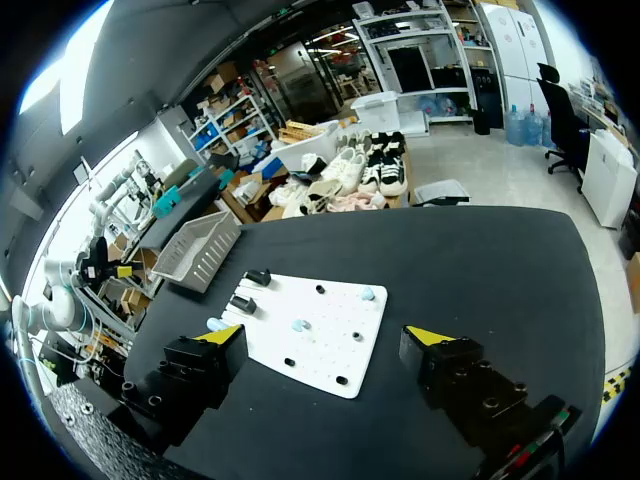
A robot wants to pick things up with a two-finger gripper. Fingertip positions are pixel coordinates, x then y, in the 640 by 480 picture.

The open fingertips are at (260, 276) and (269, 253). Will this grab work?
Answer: No

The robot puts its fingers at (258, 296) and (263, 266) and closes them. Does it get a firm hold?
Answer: Yes

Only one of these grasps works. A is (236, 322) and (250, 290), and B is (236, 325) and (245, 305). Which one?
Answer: A

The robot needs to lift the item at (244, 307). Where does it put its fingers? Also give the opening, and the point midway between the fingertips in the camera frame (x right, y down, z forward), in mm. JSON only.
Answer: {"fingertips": [[240, 321], [251, 293]], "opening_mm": 60, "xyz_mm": [-143, 102, 358]}

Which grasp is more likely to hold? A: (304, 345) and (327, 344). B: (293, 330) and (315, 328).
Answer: B

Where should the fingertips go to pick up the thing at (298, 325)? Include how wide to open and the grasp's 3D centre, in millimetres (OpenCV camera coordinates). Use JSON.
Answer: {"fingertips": [[290, 335], [318, 324]], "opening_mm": 45, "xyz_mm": [-28, 111, 282]}

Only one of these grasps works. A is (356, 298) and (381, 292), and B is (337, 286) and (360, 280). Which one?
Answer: A

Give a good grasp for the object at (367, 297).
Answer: [[366, 285], [371, 307]]

